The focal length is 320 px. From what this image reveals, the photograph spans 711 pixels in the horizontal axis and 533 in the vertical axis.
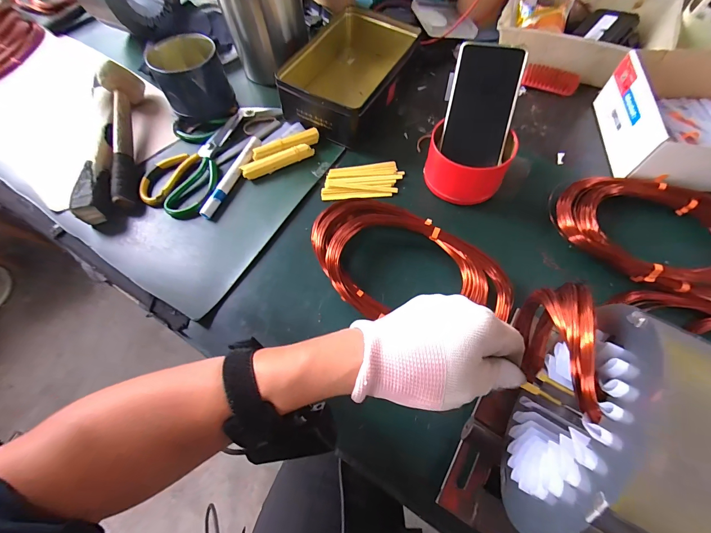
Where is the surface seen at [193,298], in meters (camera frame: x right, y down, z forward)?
(-0.194, 0.039, 0.380)

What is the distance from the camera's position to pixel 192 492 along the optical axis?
3.032 feet

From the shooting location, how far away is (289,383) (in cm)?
20.7

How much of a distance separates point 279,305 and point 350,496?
0.889ft

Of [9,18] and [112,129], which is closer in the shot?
[112,129]

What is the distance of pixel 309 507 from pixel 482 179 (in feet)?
1.525

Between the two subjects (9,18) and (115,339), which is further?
(115,339)

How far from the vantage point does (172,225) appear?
0.434m

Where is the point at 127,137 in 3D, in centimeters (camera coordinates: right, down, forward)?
(-34.7, -19.7, 48.4)

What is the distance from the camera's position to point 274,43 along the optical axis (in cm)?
51.5

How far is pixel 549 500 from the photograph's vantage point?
173 millimetres

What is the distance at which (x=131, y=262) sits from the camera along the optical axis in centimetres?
41.0

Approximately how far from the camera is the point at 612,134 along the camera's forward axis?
1.475 feet

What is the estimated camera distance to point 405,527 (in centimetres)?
40.7

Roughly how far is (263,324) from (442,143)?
1.044ft

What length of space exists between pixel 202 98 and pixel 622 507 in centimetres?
61.1

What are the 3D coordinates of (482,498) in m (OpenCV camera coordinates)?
(0.106, 0.194, 0.265)

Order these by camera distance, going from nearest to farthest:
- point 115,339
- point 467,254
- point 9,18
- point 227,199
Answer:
point 467,254 < point 227,199 < point 9,18 < point 115,339

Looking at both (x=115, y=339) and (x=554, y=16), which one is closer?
(x=554, y=16)

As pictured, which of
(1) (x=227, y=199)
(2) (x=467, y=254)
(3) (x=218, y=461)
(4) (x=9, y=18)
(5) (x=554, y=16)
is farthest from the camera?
(3) (x=218, y=461)

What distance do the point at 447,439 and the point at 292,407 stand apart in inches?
7.12

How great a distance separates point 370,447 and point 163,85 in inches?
21.97

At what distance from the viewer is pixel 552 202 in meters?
0.414
